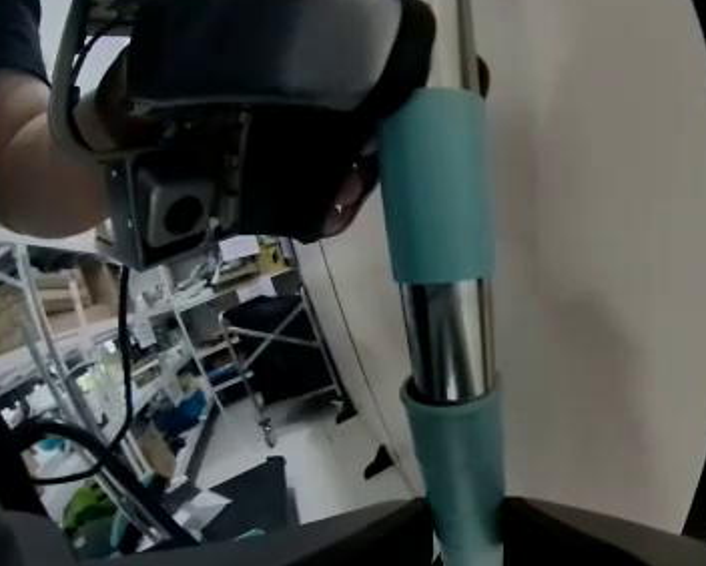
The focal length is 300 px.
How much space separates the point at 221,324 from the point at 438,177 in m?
1.882

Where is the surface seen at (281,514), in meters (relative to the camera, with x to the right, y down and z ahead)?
(-0.304, 0.761, 0.899)

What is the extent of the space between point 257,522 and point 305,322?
105.7 centimetres

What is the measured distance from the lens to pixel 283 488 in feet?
3.416

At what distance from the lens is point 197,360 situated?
108.63 inches

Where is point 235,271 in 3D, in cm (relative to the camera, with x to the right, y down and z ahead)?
(-100.0, -11.1, 274.0)

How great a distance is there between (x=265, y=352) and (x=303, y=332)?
256mm

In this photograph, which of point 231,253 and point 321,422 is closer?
point 321,422

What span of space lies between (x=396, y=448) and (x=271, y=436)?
1.137m

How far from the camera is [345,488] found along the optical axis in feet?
3.671

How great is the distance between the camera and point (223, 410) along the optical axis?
2787mm

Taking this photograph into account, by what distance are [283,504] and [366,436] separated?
0.616m

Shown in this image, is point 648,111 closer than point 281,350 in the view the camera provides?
Yes

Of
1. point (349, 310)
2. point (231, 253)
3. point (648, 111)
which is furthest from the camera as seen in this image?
point (231, 253)

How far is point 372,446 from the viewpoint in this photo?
135.6 centimetres

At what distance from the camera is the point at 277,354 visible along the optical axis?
1798mm

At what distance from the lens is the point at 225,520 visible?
3.138 ft

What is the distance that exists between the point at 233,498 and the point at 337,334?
0.797 metres

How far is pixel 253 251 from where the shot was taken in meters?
2.738

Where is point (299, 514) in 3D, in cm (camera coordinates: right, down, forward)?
(-28.4, 90.6, 106.0)

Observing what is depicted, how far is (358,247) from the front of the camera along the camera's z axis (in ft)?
1.703

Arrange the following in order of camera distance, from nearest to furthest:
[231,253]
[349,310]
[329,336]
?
[349,310], [329,336], [231,253]

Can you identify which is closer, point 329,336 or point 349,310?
point 349,310
